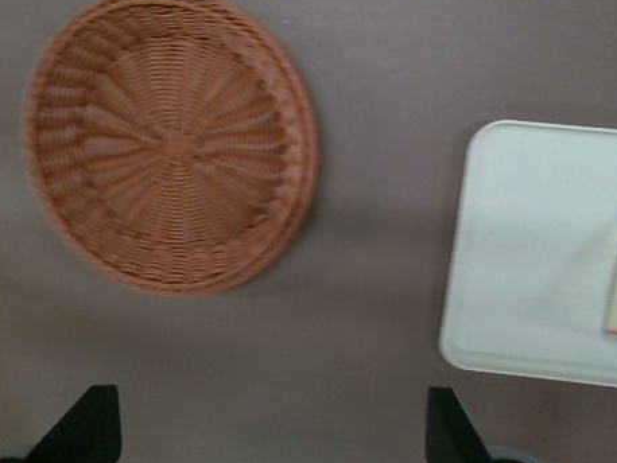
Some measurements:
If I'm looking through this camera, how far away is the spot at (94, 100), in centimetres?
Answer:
About 53.6 cm from the camera.
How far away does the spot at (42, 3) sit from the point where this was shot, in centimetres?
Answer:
The spot at (42, 3) sits about 53.3 cm away.
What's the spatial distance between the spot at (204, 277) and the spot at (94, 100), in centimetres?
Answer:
They're about 21.4 cm apart.
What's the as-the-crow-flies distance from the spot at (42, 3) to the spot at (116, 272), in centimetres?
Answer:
Roughly 28.6 cm in a straight line.
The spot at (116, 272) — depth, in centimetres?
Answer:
Close to 53.9 cm.
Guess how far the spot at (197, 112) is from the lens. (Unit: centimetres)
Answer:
Estimated at 52.6 cm.
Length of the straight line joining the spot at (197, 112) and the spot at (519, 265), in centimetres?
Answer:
Best guess: 36.5 cm.
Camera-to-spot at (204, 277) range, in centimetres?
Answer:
It's roughly 53.3 cm from the lens.
